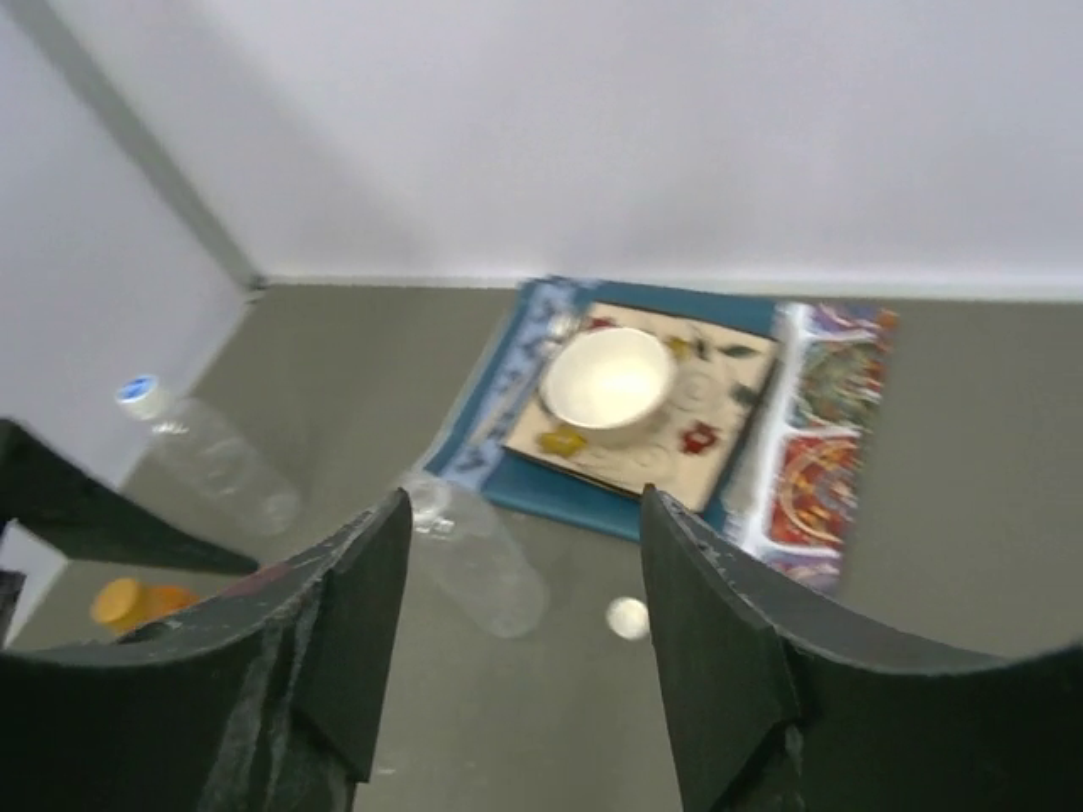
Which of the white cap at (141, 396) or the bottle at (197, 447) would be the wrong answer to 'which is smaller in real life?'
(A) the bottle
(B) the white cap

(A) the bottle

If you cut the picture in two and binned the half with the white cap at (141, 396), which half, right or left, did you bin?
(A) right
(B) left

(B) left

